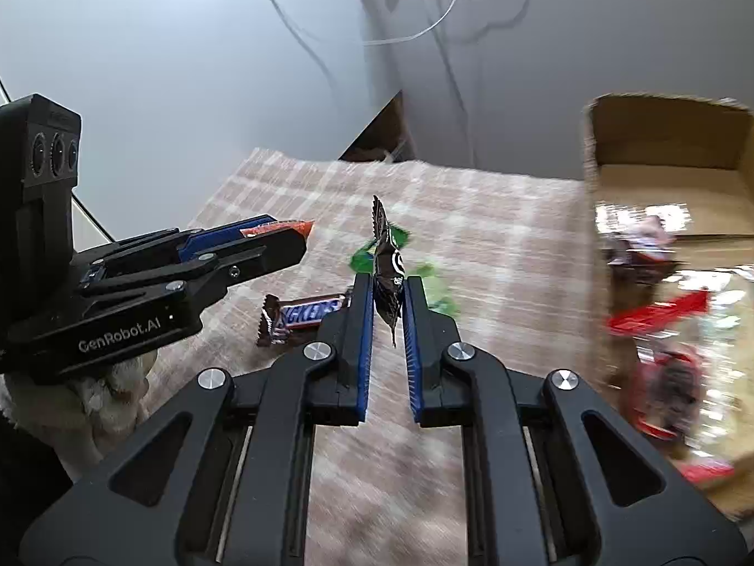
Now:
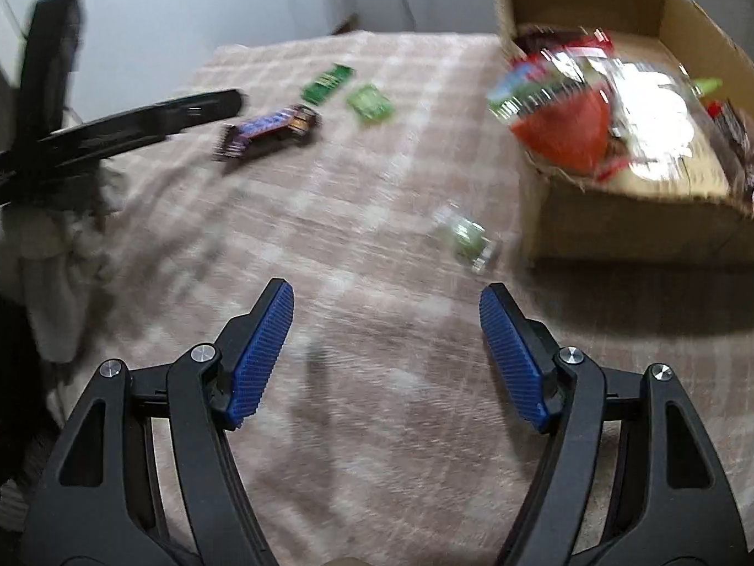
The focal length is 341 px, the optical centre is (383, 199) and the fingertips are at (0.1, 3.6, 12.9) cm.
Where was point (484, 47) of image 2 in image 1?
[558, 203]
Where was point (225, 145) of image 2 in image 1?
[264, 323]
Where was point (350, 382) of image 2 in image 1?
out of view
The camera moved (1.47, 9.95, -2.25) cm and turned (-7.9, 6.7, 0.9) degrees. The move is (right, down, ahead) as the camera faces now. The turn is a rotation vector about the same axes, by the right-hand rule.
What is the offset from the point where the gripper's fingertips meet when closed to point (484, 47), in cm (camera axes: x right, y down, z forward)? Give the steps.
In image 1: (558, 203)
Lens distortion: too large to triangulate
Estimated depth ≈ 26.4 cm
Right of the camera ≈ 8.6 cm
Down from the camera ≈ -13.1 cm
From the fingertips = (right, down, depth) - fingertips = (8.6, -13.1, 26.4) - (0.1, 3.6, 12.9) = (8.5, -16.7, 13.5) cm
Between the fingers? no
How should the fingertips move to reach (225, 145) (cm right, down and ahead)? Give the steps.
In image 1: (264, 323)
Lens distortion: too large to triangulate
Estimated depth ≈ 24.4 cm
Right of the camera ≈ -12.4 cm
Down from the camera ≈ -4.2 cm
From the fingertips = (right, down, depth) - fingertips = (-12.4, -4.2, 24.4) - (0.1, 3.6, 12.9) = (-12.5, -7.8, 11.5) cm
Between the fingers? no
